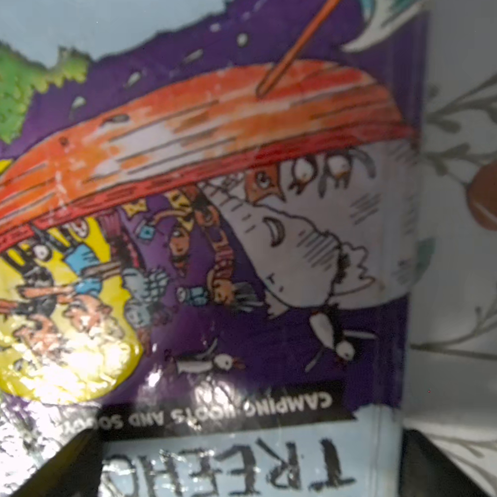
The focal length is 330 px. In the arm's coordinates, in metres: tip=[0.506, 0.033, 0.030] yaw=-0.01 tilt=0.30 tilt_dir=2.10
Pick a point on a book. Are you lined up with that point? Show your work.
Book: pixel (205, 226)
Going straight down, the gripper lands at: (250, 448)
Offset right in the picture ≈ -0.009 m
Offset up in the picture ≈ 0.060 m
Picture right, in the arm's axes = (cos(yaw), sin(yaw)) = (cos(-0.01), sin(-0.01)) = (1.000, -0.010)
Picture up, in the arm's axes = (-sin(yaw), cos(yaw)) = (0.010, 1.000)
Move = offset right × picture right + offset up × picture up = -0.009 × (1.000, -0.010) + 0.060 × (0.010, 1.000) = (-0.008, 0.060) m
Target = tip + move = (0.506, 0.033) + (-0.008, 0.060) = (0.498, 0.093) m
Length of the move = √((-0.008)² + 0.060²) = 0.061 m
Lined up (within 0.02 m)? 0.061 ≥ 0.02, so no
